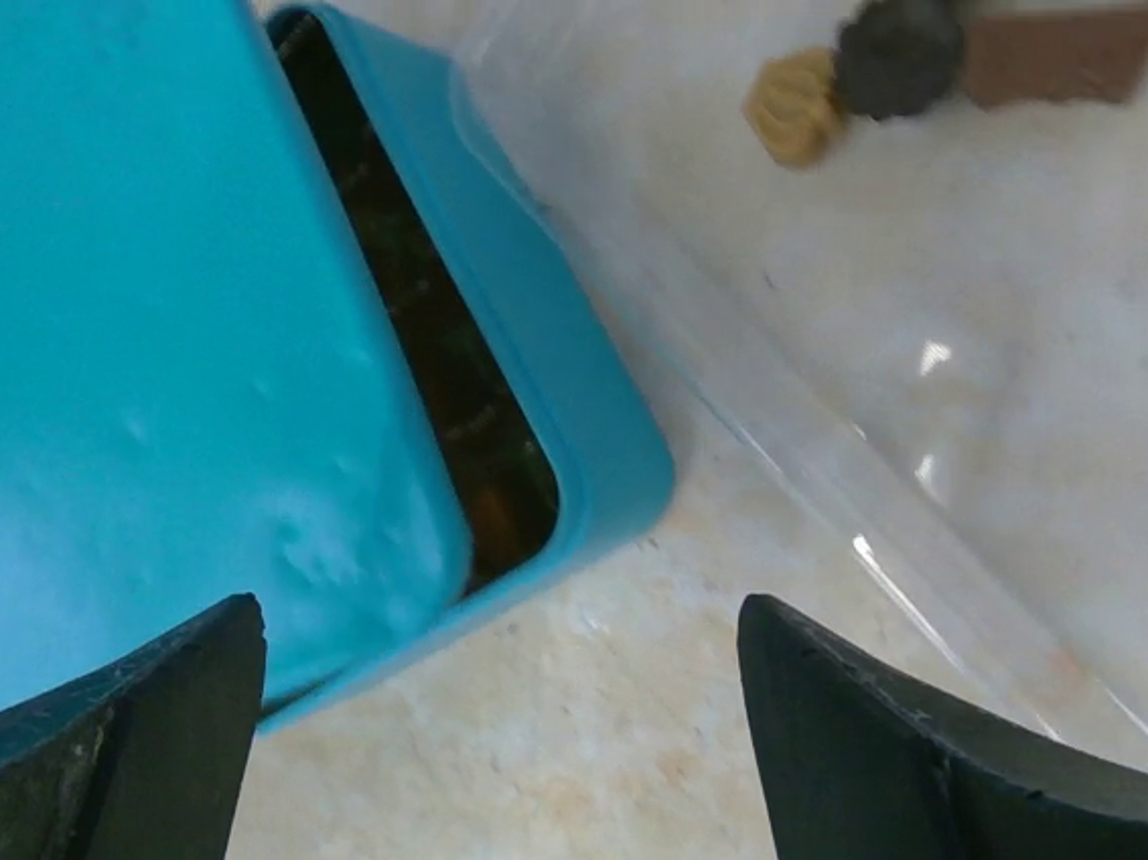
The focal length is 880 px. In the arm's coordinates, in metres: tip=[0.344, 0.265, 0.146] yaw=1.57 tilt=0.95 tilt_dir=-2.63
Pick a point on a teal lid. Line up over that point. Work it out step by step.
Teal lid: at (27, 323)
Spot straight below the gripper: (757, 536)
Gap right in the picture ≈ -0.124 m
Gap up in the picture ≈ 0.055 m
Picture right, in the arm's axes = (cos(yaw), sin(yaw)) = (cos(1.57), sin(1.57)) = (0.001, 1.000)
Picture up, in the arm's axes = (-sin(yaw), cos(yaw)) = (-1.000, 0.001)
Move = gap right × picture right + gap up × picture up = -0.124 × (0.001, 1.000) + 0.055 × (-1.000, 0.001) = (-0.055, -0.124) m
New position = tip + move = (0.344, 0.265) + (-0.055, -0.124) = (0.289, 0.141) m
Length of the move = √((-0.055)² + (-0.124)²) = 0.136 m
Lined up before the move (within 0.02 m)? 0.136 ≥ 0.02, so no
